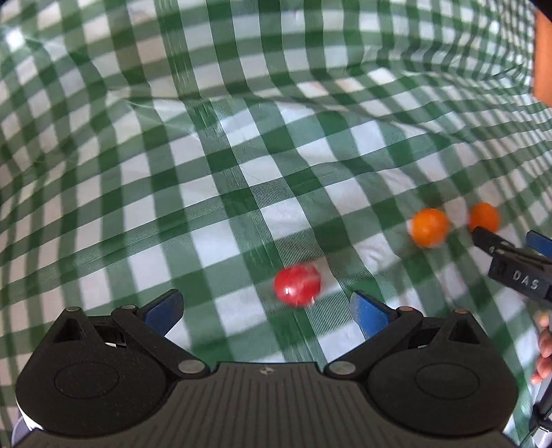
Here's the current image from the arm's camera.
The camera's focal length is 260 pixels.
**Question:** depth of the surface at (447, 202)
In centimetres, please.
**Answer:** Its depth is about 22 cm.

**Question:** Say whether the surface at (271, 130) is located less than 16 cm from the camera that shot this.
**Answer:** No.

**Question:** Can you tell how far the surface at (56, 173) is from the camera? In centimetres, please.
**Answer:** Its depth is about 24 cm.

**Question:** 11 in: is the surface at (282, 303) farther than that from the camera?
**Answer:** No.

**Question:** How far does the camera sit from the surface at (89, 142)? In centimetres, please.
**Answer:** 24 cm.

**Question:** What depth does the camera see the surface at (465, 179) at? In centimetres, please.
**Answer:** It's roughly 22 cm from the lens.

